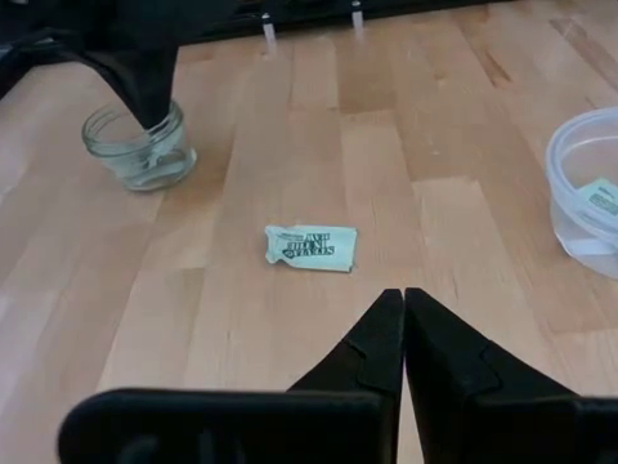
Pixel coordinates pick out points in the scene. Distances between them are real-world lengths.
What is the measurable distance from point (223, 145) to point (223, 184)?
0.055m

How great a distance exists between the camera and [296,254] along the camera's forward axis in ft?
0.870

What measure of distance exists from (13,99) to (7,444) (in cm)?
41.9

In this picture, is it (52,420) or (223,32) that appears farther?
(223,32)

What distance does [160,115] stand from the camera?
309 millimetres

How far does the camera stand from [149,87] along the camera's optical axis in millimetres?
292

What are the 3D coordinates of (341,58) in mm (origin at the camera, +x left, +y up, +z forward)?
(-36, 184, 443)

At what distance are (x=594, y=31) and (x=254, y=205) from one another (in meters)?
0.392

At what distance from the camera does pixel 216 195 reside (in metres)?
0.322

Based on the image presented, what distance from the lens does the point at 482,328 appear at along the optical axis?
0.687ft

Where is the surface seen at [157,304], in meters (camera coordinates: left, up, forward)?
(0.090, -0.044, 0.260)

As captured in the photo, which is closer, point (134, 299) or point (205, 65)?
point (134, 299)

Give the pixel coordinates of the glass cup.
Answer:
(139, 146)

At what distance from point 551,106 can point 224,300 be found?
0.984 feet

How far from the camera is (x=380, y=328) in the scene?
0.079 m

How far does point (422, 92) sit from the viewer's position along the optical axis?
0.373 meters

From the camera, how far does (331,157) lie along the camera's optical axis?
330 millimetres

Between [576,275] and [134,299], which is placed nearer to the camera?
[576,275]
